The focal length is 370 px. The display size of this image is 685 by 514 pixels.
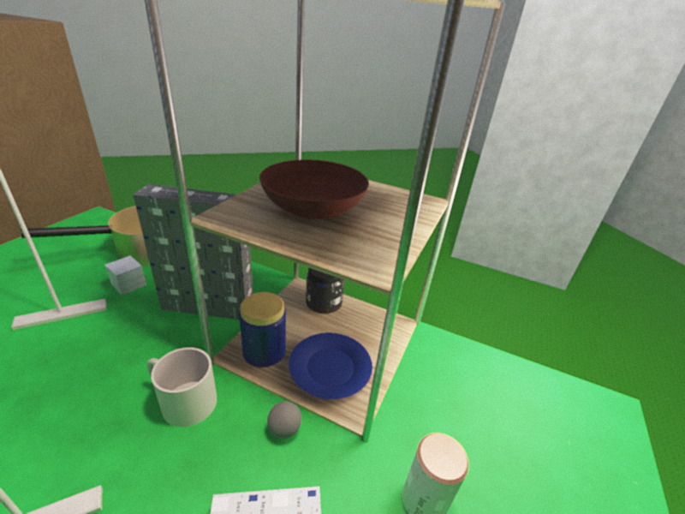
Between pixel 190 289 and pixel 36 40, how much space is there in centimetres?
114.1

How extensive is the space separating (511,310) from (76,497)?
1950mm

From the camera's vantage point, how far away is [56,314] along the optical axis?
767mm

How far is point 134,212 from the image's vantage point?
3.334 ft

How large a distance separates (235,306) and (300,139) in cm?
37.7

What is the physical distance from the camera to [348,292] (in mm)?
1995

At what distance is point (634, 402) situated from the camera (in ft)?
2.359

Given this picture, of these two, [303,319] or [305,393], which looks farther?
[303,319]

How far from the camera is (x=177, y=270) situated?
0.755m

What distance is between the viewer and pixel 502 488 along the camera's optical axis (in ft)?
1.848

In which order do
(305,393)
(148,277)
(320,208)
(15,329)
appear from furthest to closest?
(148,277)
(15,329)
(305,393)
(320,208)

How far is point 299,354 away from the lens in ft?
2.379

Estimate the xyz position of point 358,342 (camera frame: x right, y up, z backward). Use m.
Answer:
(0.033, -0.175, -0.761)

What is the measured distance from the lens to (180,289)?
78.2cm

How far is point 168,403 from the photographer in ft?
1.871

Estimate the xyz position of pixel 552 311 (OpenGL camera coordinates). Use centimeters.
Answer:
(113.8, -29.4, -200.7)

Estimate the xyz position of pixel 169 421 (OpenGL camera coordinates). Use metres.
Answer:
(-0.278, -0.265, -0.598)

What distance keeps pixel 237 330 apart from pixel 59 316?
0.363 m

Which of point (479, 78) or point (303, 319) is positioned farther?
point (303, 319)

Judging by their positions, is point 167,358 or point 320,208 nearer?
point 320,208

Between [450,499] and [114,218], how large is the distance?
0.968 metres

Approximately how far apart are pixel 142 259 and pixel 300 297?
41.7 centimetres

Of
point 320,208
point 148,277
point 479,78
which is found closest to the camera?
point 320,208
